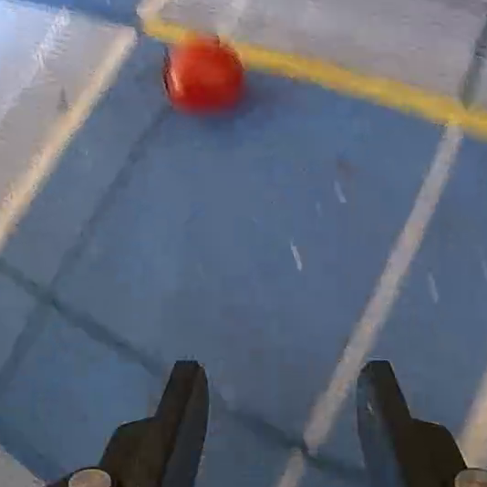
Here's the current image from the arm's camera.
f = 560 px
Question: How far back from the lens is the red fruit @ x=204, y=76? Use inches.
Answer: Roughly 6.8 inches

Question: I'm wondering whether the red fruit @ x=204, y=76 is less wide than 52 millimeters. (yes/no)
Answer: Yes

